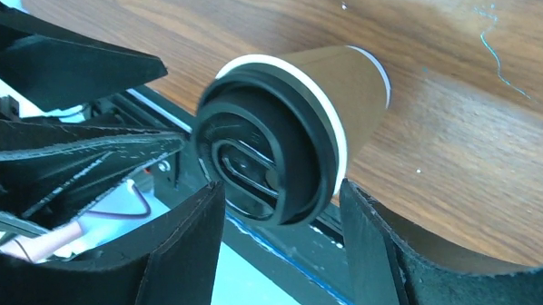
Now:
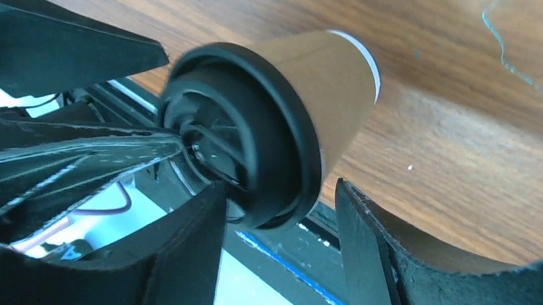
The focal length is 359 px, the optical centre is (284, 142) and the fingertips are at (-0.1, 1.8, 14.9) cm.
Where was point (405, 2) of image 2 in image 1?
[414, 25]
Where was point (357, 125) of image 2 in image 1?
[370, 129]
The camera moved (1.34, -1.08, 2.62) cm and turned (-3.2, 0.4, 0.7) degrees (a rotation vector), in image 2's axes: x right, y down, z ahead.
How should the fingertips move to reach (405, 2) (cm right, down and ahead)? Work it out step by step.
Same point in image 1: (414, 25)
Lens distortion: small
Corrected for the turn = (414, 25) rotated by (3.2, -0.4, -0.7) degrees = (412, 1)
Parallax in x = 412 - 405 = 7 px, too small to triangulate
Estimated depth: about 18.0 cm
Right of the camera = (x - centre x) * depth / focal length = (405 - 284) * 18.0 / 359 = 6.1 cm
Down from the camera = (y - centre y) * depth / focal length = (2 - 142) * 18.0 / 359 = -7.0 cm
From the fingertips = (right, down, depth) - fingertips = (6.1, -7.0, 18.0) - (-0.1, 1.8, 14.9) = (6.2, -8.8, 3.1) cm
Is that point where the fingertips would close? no
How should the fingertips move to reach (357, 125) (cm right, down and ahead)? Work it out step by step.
Same point in image 1: (370, 129)
Lens distortion: small
Corrected for the turn = (370, 129) rotated by (3.2, -0.4, -0.7) degrees = (367, 108)
Parallax in y = 108 - 125 = -17 px
Pixels from centre = 108 - 142 = -34 px
Depth = (focal length * move down - pixels from centre * move ahead) / parallax = (359 * (-1.08) - (-34) * 2.62) / (-17) = (-387.72 - (-89.08)) / (-17) = -298.64 / (-17) = 17.6 cm
Right of the camera = (x - centre x) * depth / focal length = (357 - 284) * 17.6 / 359 = 3.6 cm
Down from the camera = (y - centre y) * depth / focal length = (125 - 142) * 17.6 / 359 = -0.8 cm
From the fingertips = (right, down, depth) - fingertips = (3.6, -0.8, 17.6) - (-0.1, 1.8, 14.9) = (3.7, -2.6, 2.7) cm
Is that point where the fingertips would close? no
